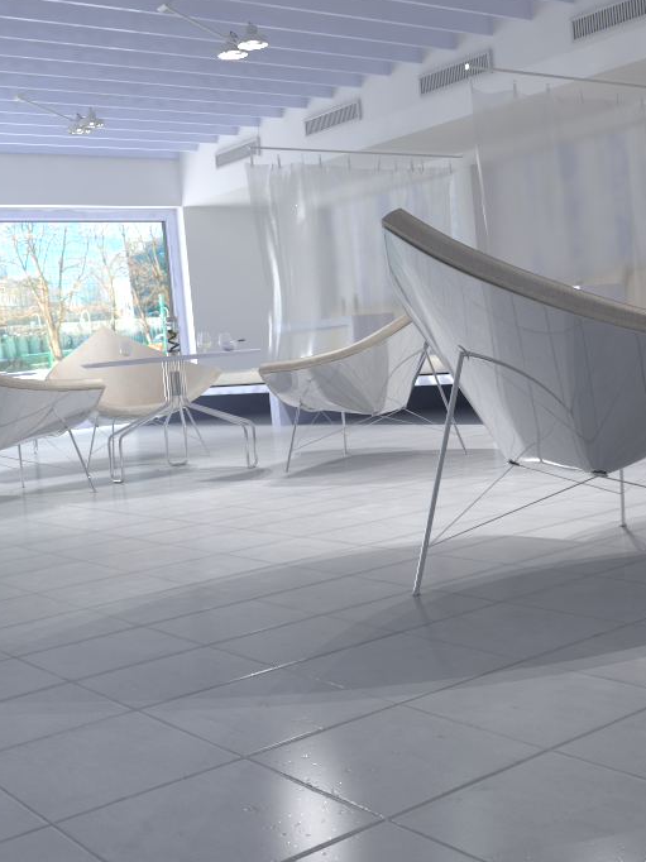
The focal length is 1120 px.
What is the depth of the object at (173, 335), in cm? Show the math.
Edge pixels: (170, 315), (173, 354)
True span ≈ 18.1 cm
Span in the image = √((173 - 170)² + (354 - 315)²) = 39 px
Depth = focal length × true span / span in the image = 1120 × 18.1 / 39 = 519.8 cm
